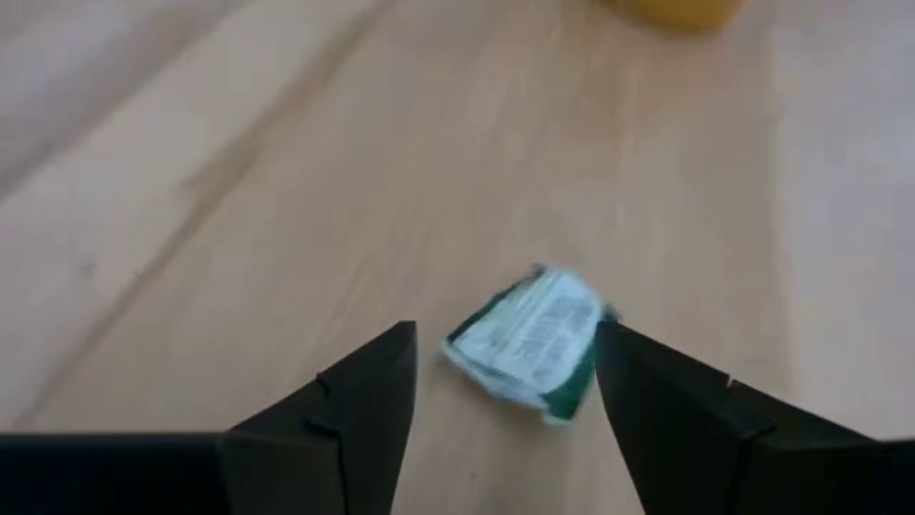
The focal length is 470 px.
What depth does the camera see the pale green packet located at (522, 344) at (cm)?
Answer:
12.8 centimeters, roughly.
How should I move — left/right, up/down — so the gripper aims at the pale green packet located at (522, 344) (cm)?
Answer:
0.7 centimeters to the right and 1.0 centimeters down to line up with the pale green packet located at (522, 344).
